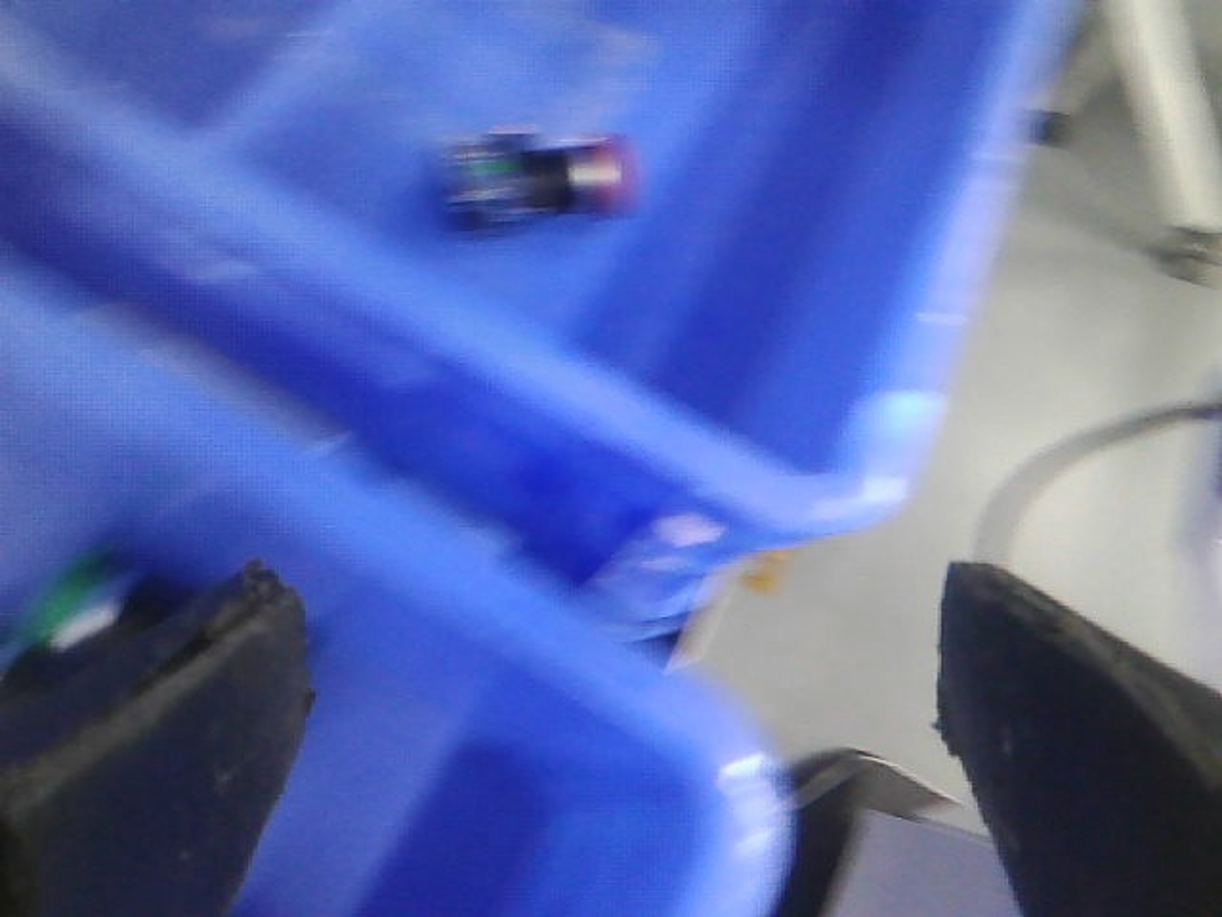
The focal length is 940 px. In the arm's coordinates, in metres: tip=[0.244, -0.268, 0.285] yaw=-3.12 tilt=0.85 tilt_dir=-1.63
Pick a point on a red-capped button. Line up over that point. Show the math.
Red-capped button: at (541, 178)
Where the gripper would land: (516, 838)
Error right in the picture ≈ -0.010 m (measured parallel to the ground, though from here the point appears right of the landing spot)
Error up in the picture ≈ 0.251 m
Picture right, in the arm's axes = (cos(yaw), sin(yaw)) = (cos(-3.12), sin(-3.12)) = (-1.000, -0.022)
Picture up, in the arm's axes = (-sin(yaw), cos(yaw)) = (0.022, -1.000)
Move = error right · picture right + error up · picture up = -0.010 · (-1.000, -0.022) + 0.251 · (0.022, -1.000) = (0.016, -0.251) m
New position = tip + move = (0.244, -0.268) + (0.016, -0.251) = (0.260, -0.519) m
Distance to move = √(0.016² + (-0.251)²) = 0.252 m
Lined up before moving (within 0.02 m)? 0.252 ≥ 0.02, so no
